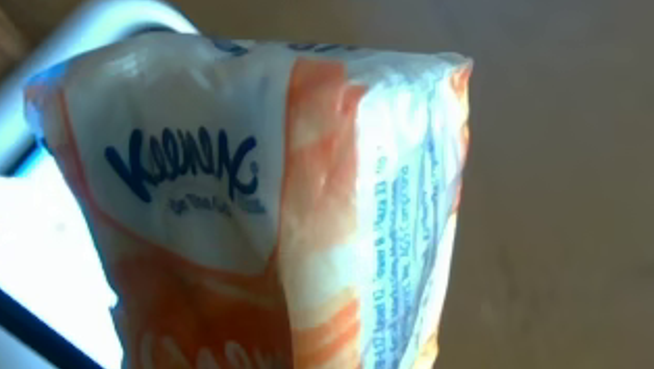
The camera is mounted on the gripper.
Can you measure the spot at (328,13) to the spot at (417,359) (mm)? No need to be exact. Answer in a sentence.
As the crow flies, the spot at (328,13) to the spot at (417,359) is 158 mm.
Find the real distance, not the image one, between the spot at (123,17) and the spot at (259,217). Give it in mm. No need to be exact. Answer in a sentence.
Taking depth into account, the spot at (123,17) and the spot at (259,217) are 109 mm apart.
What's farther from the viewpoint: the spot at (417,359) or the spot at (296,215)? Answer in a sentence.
Of the spot at (417,359) and the spot at (296,215), the one sitting further away is the spot at (417,359).
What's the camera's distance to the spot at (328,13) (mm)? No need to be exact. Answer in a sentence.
The spot at (328,13) appears at a camera distance of 231 mm.
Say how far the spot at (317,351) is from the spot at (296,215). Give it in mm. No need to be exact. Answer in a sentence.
The vector from the spot at (317,351) to the spot at (296,215) has a length of 16 mm.
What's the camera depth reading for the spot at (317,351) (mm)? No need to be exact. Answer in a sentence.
The range from the camera to the spot at (317,351) is 75 mm.
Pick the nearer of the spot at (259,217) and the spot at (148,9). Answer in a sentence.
Of the spot at (259,217) and the spot at (148,9), the shallower in depth is the spot at (259,217).
